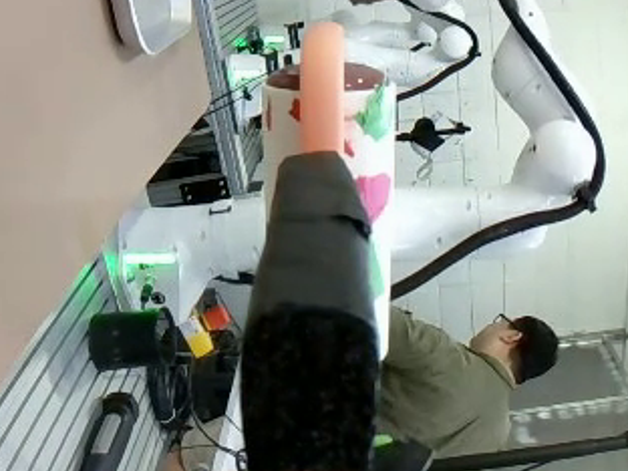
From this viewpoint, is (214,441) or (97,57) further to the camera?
(214,441)

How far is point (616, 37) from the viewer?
3.985 metres

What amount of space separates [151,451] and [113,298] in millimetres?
255

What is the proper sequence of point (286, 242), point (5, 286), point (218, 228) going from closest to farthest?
point (286, 242)
point (5, 286)
point (218, 228)

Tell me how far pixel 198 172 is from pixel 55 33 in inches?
70.35

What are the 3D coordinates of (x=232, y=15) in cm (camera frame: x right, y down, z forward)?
(-28.5, -77.1, 244.7)

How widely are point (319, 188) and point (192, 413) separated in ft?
3.972

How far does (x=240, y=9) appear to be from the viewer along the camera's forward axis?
2646 mm

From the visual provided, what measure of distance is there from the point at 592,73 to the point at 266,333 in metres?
4.423

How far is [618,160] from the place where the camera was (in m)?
4.235

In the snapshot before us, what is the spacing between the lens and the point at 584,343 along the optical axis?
4.698 m

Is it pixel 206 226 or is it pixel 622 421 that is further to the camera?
pixel 622 421

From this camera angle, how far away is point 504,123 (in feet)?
13.624

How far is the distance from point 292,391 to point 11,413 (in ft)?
2.322

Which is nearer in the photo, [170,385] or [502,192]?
[502,192]

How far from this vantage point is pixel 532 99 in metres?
1.083

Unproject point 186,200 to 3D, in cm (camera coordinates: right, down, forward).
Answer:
(-40.8, -11.6, 229.1)

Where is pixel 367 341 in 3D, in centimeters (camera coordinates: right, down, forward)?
(0.7, 1.4, 9.8)

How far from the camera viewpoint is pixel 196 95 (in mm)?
1095

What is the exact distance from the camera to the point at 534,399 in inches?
169.11

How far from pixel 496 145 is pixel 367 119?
4181 millimetres

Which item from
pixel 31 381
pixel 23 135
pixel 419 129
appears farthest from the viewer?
pixel 419 129

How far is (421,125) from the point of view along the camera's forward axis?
2736 millimetres
